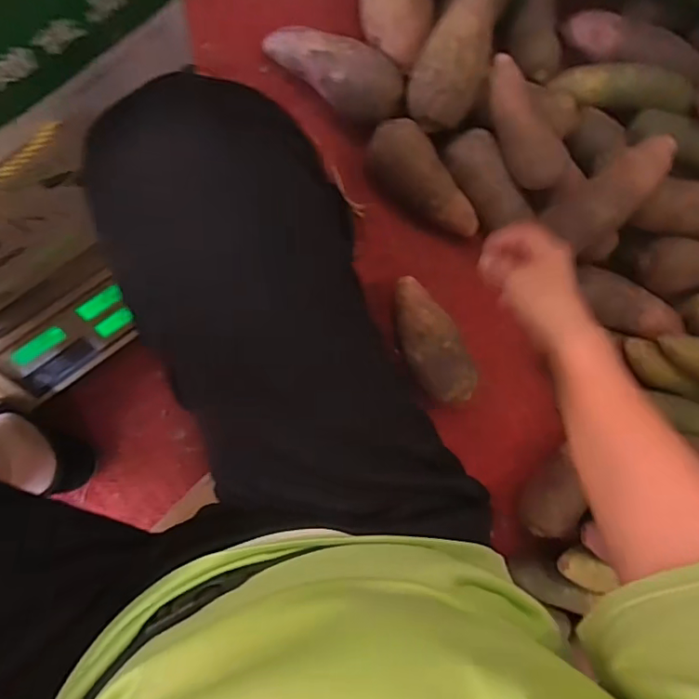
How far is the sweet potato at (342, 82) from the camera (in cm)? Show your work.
Endpoints: (285, 27), (395, 116)
Real size ~ 17.2 cm
Apparent size = sqrt((395 - 285)**2 + (116 - 27)**2) = 141 px
Focal length ~ 520 px
Depth = focal length * real size / apparent size = 520 * 17.2 / 141 = 63.4 cm
